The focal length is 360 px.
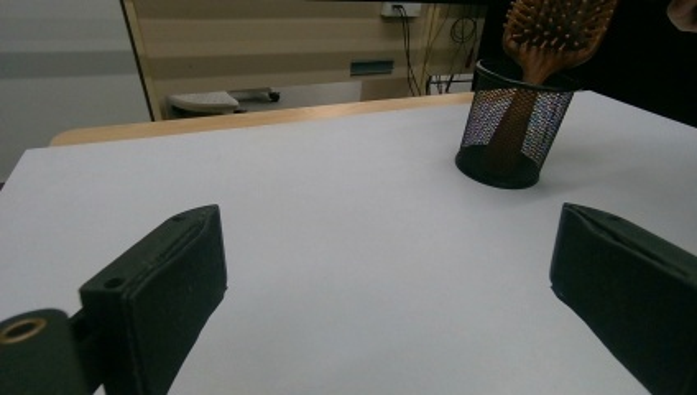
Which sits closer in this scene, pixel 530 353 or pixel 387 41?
pixel 530 353

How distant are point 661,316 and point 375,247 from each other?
19.1 centimetres

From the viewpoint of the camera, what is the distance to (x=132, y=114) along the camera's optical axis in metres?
1.228

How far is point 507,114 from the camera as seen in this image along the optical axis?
0.301 metres

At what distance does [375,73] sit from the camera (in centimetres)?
158.4

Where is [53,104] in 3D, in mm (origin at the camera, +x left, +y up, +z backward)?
(921, 289, -1106)

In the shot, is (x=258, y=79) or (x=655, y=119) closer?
(x=655, y=119)

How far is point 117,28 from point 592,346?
1379mm

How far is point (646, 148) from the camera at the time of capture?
17.11 inches

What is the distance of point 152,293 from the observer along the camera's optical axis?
62 mm

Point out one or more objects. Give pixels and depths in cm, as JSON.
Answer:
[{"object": "cup", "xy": [512, 135], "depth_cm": 30.8}]

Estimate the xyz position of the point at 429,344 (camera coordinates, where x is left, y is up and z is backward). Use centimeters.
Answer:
(-4.4, -7.9, -19.0)

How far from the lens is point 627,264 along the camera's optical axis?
7.0 centimetres

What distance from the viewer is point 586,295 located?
81mm

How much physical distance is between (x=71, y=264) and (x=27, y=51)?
1.191 metres

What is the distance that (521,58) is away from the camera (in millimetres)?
325

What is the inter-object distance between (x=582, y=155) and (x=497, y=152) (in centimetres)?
16.2

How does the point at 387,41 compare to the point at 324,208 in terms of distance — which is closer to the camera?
the point at 324,208
